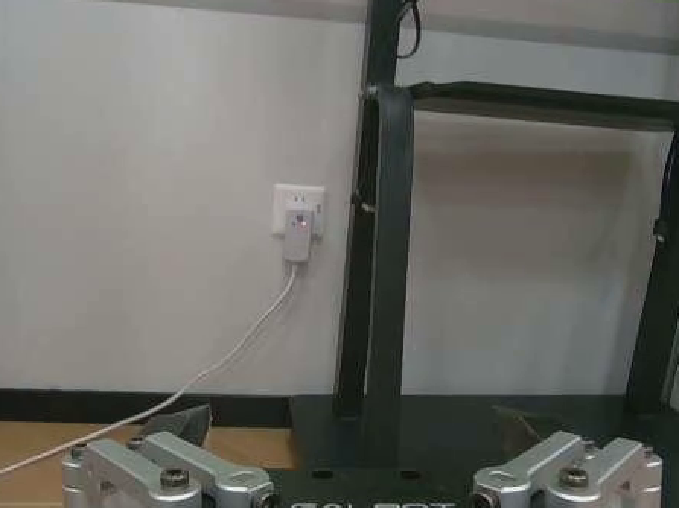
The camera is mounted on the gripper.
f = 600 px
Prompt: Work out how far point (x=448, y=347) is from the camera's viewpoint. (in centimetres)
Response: 106.6

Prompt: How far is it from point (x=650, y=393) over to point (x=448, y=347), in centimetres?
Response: 34.6

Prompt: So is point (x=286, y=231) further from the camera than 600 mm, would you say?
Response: yes

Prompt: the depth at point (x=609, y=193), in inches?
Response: 41.3

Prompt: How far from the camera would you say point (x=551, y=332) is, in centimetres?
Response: 108.8

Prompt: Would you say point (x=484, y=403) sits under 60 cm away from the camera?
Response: no

